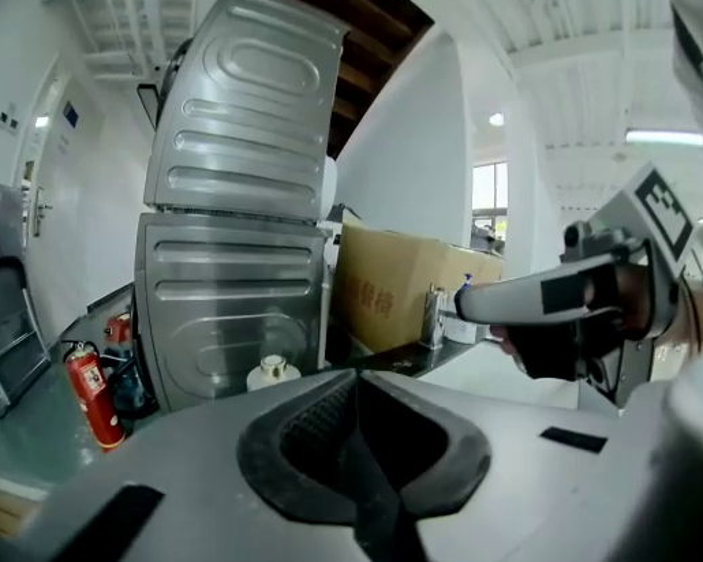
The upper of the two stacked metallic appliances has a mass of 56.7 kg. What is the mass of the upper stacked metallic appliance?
The upper stacked metallic appliance has a mass of 56.7 kg.
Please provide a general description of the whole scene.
The photo shows an indoor space with white walls, in which two grey metallic appliances with embossed panels are stacked one upon the other. A fire extinguisher stands on the green floor to the left, and a large box with printed characters is to the right of the appliances. A hand-held device bearing a black-and-white marker extends into view from the right, and part of a grey device fills the foreground.
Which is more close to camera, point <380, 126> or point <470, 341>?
point <470, 341>
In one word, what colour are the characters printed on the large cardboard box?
Red
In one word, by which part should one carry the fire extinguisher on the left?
Handle
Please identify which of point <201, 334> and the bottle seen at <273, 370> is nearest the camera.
the bottle seen at <273, 370>
